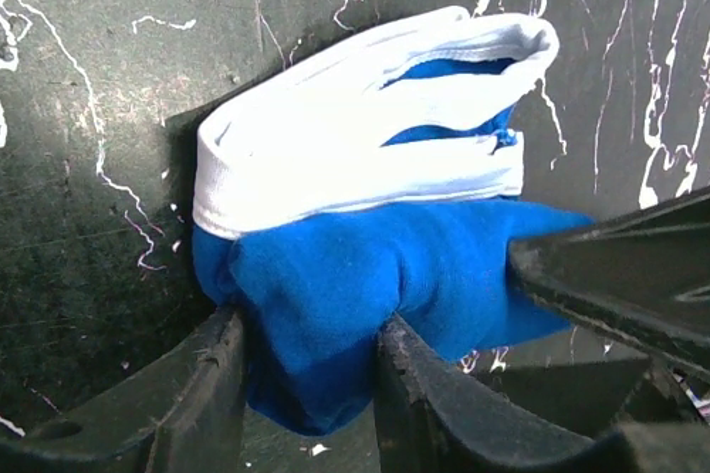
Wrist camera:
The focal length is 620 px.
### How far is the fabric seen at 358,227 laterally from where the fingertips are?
Right 1.2 centimeters

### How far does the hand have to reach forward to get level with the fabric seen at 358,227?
Around 0.6 centimeters

